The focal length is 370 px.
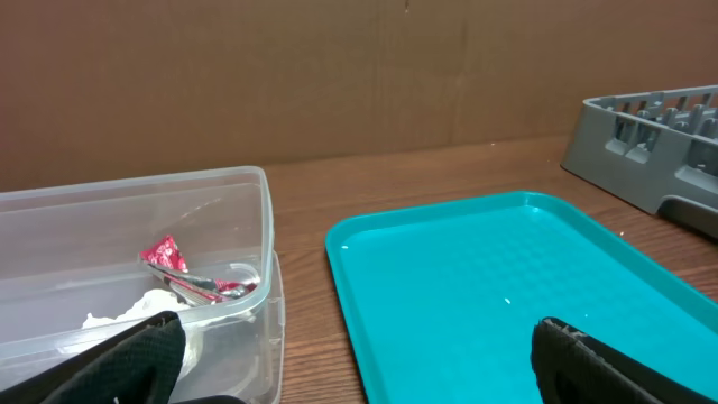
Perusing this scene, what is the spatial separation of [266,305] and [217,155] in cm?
43.5

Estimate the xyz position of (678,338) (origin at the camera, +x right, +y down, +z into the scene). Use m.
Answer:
(0.257, 0.109, 0.291)

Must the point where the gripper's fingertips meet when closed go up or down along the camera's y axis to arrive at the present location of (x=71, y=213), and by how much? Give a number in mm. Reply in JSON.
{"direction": "up", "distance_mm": 24}

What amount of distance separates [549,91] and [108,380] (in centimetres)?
73.8

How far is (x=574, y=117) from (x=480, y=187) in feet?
1.056

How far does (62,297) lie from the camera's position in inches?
13.36

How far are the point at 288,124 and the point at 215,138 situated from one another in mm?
115

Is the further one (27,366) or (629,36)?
(629,36)

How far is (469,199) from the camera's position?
0.458 meters

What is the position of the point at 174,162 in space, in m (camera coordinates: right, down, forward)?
(-0.292, -0.065, 0.571)

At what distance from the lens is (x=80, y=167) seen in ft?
1.785

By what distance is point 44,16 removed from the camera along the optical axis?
447 millimetres

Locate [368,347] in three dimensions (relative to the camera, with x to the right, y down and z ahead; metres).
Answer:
(0.007, 0.113, 0.287)

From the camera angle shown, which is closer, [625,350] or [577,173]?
[625,350]

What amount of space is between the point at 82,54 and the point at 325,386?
20.40 inches

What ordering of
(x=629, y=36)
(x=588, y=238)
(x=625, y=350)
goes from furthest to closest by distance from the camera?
(x=629, y=36) → (x=588, y=238) → (x=625, y=350)

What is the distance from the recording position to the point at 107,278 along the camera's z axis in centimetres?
35.7

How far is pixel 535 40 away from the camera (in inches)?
23.62

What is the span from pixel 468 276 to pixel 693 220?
290mm

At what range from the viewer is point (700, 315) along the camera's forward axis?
0.305m

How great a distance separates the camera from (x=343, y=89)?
0.570 m

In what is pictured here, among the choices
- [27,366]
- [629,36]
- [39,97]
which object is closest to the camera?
[27,366]

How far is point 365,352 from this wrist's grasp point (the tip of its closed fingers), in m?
0.198

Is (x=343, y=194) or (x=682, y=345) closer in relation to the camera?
(x=682, y=345)

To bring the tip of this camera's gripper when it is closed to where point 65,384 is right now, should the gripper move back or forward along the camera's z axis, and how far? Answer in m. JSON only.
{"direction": "back", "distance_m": 0.036}

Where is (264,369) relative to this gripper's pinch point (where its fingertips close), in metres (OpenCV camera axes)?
(-0.070, 0.089, 0.172)

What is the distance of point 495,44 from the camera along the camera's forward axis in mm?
588
